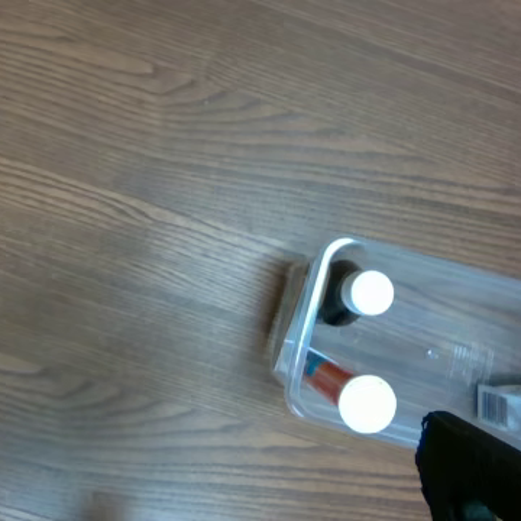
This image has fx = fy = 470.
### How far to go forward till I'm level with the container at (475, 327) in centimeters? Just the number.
29.6

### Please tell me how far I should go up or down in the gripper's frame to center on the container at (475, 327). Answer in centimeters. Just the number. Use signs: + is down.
17.6

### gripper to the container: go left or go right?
right

